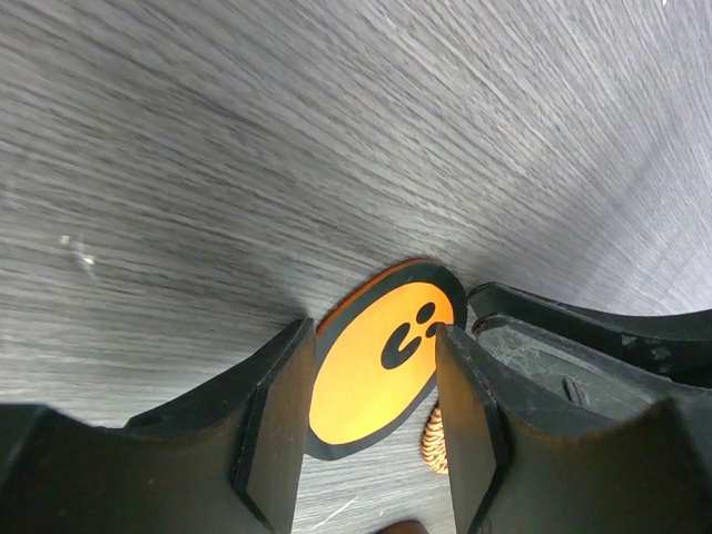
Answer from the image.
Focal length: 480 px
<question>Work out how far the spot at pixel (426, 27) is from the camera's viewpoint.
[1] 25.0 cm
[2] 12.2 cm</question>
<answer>2</answer>
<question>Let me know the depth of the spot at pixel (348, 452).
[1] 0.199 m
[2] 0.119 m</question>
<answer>1</answer>
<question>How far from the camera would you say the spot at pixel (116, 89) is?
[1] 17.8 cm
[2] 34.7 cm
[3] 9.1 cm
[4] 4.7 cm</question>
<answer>3</answer>
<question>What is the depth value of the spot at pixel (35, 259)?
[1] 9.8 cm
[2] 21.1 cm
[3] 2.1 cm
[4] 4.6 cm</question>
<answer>1</answer>
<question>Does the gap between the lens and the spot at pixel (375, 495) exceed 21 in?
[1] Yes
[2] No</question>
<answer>2</answer>
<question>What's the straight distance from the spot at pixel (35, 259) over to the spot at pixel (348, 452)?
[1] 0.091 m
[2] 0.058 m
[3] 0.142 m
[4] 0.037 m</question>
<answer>3</answer>
